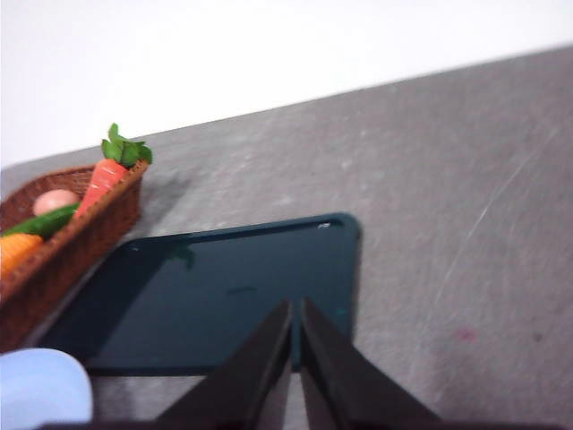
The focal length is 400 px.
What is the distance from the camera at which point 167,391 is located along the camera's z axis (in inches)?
10.68

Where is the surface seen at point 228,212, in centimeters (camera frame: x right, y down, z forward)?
(-7.3, -0.1, 45.6)

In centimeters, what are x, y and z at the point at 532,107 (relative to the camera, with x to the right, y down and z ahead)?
(27.1, -12.0, 46.0)

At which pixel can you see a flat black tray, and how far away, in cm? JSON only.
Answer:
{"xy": [215, 296], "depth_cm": 33.6}

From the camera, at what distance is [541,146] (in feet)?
1.284

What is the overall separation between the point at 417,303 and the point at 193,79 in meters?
0.612

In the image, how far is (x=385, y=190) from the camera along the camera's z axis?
15.92 inches

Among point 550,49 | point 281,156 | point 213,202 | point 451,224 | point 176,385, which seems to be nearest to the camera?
point 176,385

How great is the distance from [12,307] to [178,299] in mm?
136

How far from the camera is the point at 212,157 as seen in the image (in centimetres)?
62.2

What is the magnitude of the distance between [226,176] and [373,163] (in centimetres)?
20.3

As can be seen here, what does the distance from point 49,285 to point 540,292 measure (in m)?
0.400

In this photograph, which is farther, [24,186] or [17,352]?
[24,186]

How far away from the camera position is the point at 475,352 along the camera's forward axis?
0.234m

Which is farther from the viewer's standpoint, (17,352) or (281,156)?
(281,156)

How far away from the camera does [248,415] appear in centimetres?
6.6

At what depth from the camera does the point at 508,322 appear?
9.62 inches

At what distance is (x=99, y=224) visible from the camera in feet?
1.397
